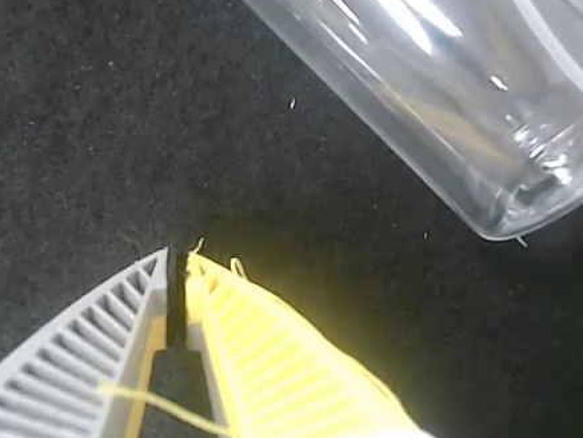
Relative to the camera, is the spot at pixel 380,414 nearer than the spot at pixel 54,171? Write 1 for yes and 0 for no. 1
Of the spot at pixel 262,387 and the spot at pixel 511,98, which lies nearer to the camera? the spot at pixel 262,387
Find the distance between the spot at pixel 467,198 and the camera. 130mm
Tell me the distance from the viewpoint to the spot at pixel 274,162. 135mm
dist the spot at pixel 274,162 to the spot at pixel 211,38? 32mm
